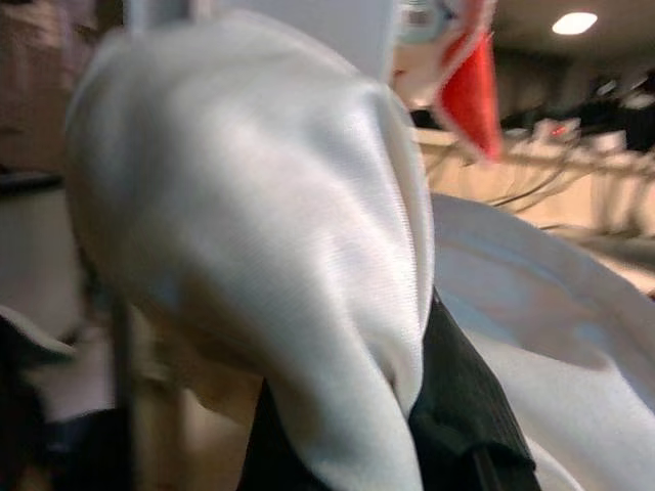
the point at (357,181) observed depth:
6.0 cm.
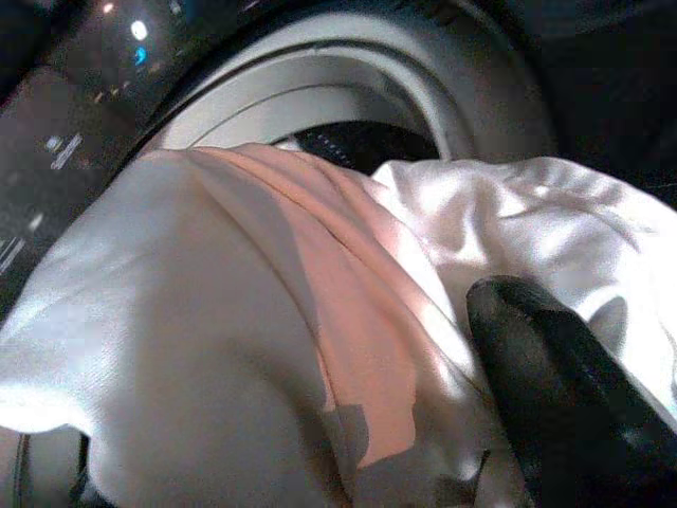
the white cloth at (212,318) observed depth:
8.0 cm.
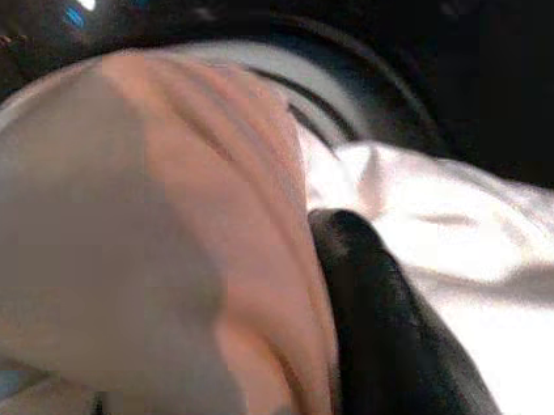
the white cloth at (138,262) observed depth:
5.9 cm.
